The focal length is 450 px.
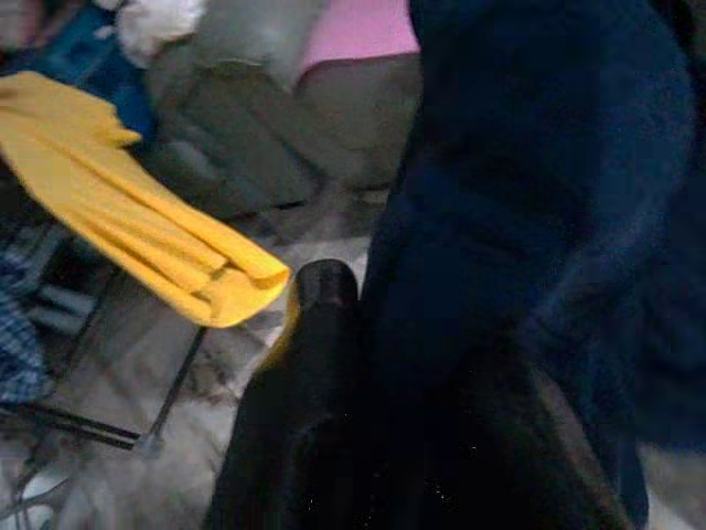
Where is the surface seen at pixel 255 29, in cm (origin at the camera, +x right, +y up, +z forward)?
(-18.0, 41.8, 78.9)

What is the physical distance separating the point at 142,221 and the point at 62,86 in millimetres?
334

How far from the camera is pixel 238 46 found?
2.622 ft

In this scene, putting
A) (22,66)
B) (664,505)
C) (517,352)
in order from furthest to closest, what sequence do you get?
(22,66), (664,505), (517,352)

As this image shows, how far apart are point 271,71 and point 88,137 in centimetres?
33.6

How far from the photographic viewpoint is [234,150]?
3.573 ft

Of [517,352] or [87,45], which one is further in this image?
[87,45]

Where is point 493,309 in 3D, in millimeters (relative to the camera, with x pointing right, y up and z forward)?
(20, -6, 64)

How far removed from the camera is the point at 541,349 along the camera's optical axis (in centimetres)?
6.4

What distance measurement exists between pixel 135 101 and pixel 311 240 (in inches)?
20.95

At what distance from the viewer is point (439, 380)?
0.063 m

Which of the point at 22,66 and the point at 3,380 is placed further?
the point at 22,66

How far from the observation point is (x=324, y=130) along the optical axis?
3.031 ft

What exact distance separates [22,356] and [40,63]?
62.1 centimetres

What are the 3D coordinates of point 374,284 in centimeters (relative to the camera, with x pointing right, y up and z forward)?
(0.3, -0.3, 7.2)

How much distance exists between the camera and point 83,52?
934mm

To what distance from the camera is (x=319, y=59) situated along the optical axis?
0.761 metres

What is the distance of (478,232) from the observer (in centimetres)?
6.8

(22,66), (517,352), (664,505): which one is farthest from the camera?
(22,66)

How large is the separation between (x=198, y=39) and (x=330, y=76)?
0.278 m

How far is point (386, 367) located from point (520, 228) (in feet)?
0.094

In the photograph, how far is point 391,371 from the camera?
6.4cm

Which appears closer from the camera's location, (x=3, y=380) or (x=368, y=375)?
(x=368, y=375)
